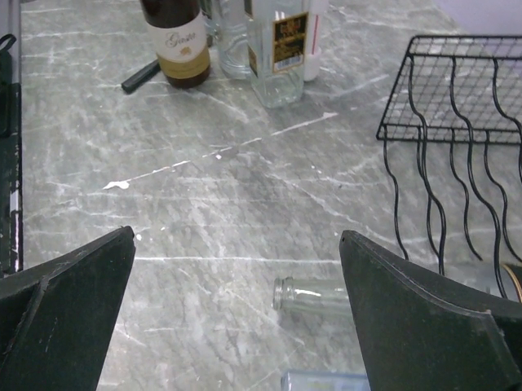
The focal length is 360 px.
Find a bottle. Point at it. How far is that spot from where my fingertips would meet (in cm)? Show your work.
Where the fingertips would meet: pixel (234, 238), depth ~ 14.9 cm
Bottle: pixel (185, 48), depth ~ 47.5 cm
Ahead = object depth - fingertip depth = 47.5 - 14.9 = 32.6 cm
Right of the fingertips ~ -7.9 cm
Down from the fingertips ~ -21.4 cm
Distance = sqrt(ahead**2 + right**2 + down**2) = sqrt(32.6**2 + (-7.9)**2 + (-21.4)**2) = 39.8 cm
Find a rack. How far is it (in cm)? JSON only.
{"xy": [469, 101], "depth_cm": 48.8}
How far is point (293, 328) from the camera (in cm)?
34.9
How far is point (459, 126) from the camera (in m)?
0.467
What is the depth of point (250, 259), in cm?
38.9
